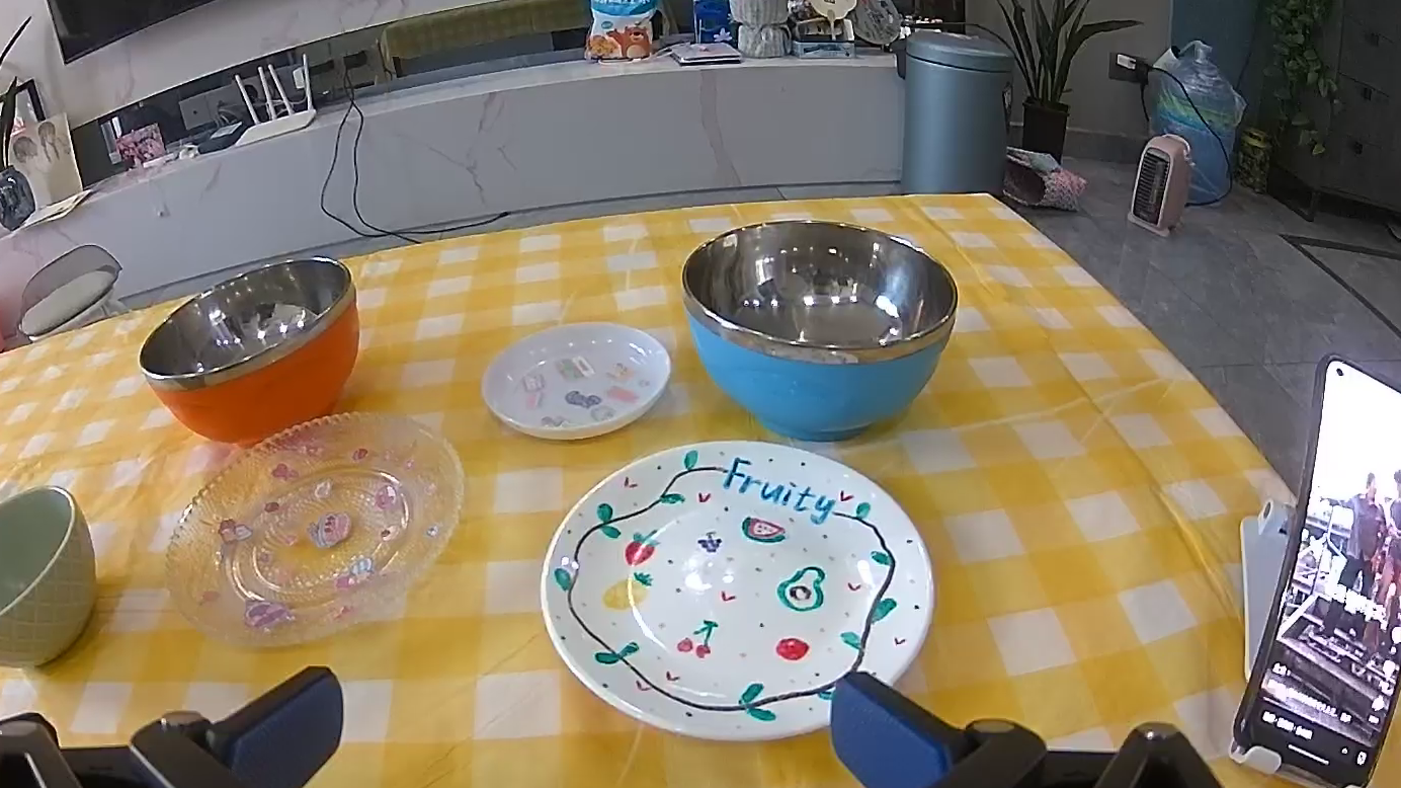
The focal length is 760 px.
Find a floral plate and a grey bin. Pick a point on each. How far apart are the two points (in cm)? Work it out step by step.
Floral plate: at (716, 583), depth ≈ 28.2 cm
Grey bin: at (958, 76), depth ≈ 126.0 cm
Offset in the image plane ≈ 115.0 cm
Depth offset = 126.0 − 28.2 = 97.8 cm
Straight-line distance = √(offset in the image plane² + depth offset²) = √(115.0² + 97.8²) = 151.0 cm
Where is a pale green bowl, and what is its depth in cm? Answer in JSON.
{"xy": [42, 607], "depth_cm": 26.5}
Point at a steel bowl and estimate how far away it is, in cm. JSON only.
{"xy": [817, 323], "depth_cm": 35.3}
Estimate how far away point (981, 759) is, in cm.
7.9
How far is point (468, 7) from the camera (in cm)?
156.2
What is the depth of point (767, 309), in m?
0.359
